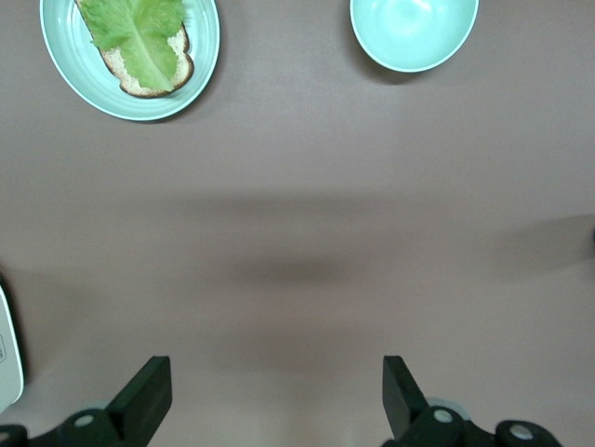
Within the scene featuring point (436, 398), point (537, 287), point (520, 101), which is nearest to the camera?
point (520, 101)

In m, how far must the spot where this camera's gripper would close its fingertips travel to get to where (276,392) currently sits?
0.44

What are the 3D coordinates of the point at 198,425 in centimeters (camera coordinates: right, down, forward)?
(-16.4, 31.8, 57.6)

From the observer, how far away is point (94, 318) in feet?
1.72

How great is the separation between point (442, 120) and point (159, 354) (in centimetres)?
51.9

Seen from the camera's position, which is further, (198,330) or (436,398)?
(436,398)

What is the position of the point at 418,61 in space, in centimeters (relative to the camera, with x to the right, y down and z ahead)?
(13.4, -18.7, 40.4)

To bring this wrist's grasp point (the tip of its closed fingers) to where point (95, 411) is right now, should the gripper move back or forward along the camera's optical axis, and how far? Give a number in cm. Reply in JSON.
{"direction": "back", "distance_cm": 5.4}

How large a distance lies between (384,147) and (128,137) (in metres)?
0.33

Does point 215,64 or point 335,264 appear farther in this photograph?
point 335,264

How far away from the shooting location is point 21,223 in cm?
48.4

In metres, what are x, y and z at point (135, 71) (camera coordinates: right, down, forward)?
(-0.185, -0.175, 0.401)

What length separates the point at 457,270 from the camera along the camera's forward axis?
510 mm

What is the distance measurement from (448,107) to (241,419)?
55.2 cm

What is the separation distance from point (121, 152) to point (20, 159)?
0.431ft

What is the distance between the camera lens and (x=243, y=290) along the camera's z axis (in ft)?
1.69

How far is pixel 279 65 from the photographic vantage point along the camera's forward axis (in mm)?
436

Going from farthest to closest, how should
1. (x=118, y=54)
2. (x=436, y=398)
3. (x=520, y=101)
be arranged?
(x=436, y=398), (x=520, y=101), (x=118, y=54)

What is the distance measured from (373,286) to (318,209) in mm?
137

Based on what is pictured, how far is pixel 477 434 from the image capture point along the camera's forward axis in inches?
4.05

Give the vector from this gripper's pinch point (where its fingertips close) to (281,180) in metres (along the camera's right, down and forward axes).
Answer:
(-0.015, -0.124, 0.309)

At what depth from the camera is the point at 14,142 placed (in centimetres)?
45.6

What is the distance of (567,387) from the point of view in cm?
56.5

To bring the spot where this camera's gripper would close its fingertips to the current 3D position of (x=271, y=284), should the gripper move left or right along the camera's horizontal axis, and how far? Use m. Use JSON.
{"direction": "left", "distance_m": 0.030}

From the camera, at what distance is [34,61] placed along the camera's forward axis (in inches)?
17.00

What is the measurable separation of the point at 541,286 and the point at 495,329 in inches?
3.56

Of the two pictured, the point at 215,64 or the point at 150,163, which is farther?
the point at 150,163
